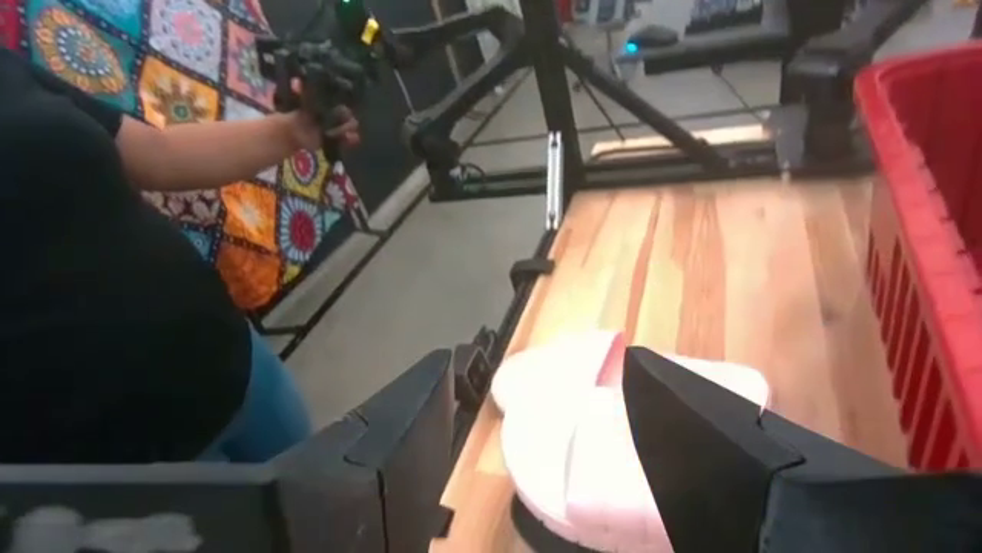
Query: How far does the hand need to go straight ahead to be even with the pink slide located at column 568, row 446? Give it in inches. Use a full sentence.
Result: The gripper's remaining advance to be level with the pink slide located at column 568, row 446 is 7.3 inches.
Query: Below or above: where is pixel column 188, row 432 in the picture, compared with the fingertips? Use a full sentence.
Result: Pixel column 188, row 432 appears below the fingertips in the picture.
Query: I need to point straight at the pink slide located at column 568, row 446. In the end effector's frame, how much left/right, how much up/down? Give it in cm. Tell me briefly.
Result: Go 3.9 centimeters to the right and 17.1 centimeters down.
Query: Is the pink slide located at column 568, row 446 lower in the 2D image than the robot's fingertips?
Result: Yes.
